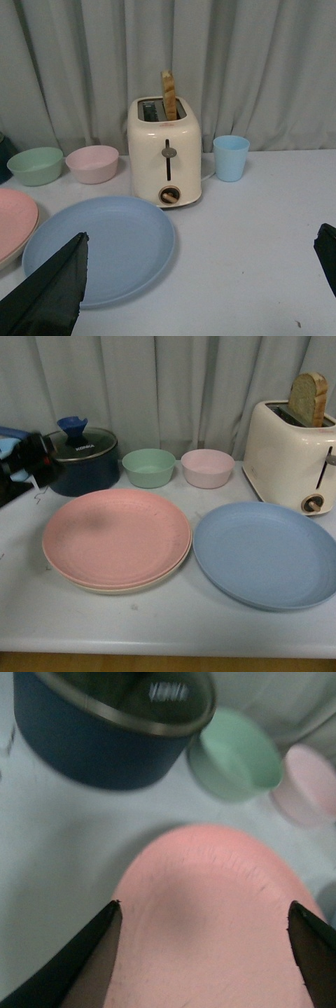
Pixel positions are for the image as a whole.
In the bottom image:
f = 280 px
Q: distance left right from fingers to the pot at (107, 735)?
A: 2.1 inches left
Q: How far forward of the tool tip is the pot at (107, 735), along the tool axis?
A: ~5.0 inches
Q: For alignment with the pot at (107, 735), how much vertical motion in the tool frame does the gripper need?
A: 1.5 inches up
